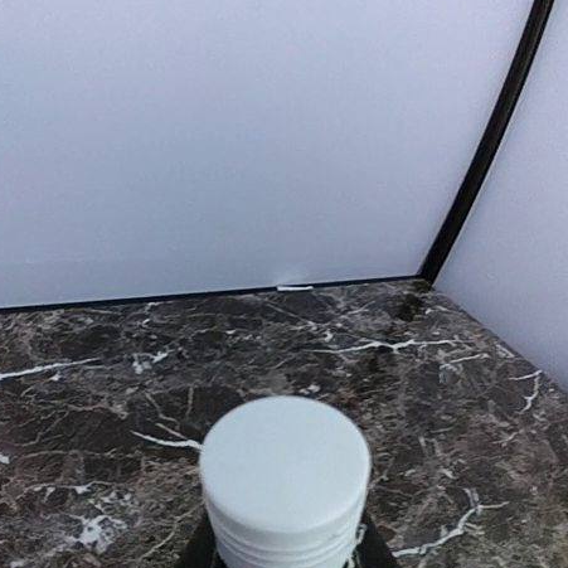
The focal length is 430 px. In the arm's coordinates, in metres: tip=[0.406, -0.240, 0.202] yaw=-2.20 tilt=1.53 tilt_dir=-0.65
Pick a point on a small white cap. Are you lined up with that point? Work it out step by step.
Small white cap: pixel (284, 464)
Spot straight below the gripper: below the picture
Error right in the picture: about -0.016 m
Error up in the picture: about -0.021 m, after correcting for the viewing angle (in raw pixels, the point is above the landing spot)
Picture right, in the arm's axes = (cos(yaw), sin(yaw)) = (cos(-2.20), sin(-2.20)) = (-0.589, -0.808)
Picture up, in the arm's axes = (-sin(yaw), cos(yaw)) = (0.808, -0.589)
Move = error right * picture right + error up * picture up = -0.016 * (-0.589, -0.808) + (-0.021) * (0.808, -0.589) = (-0.008, 0.025) m
Target = tip + move = (0.406, -0.240) + (-0.008, 0.025) = (0.398, -0.215) m
Distance to move = sqrt((-0.008)^2 + 0.025^2) = 0.026 m
Lined up (within 0.02 m)? 0.026 >= 0.02, so no
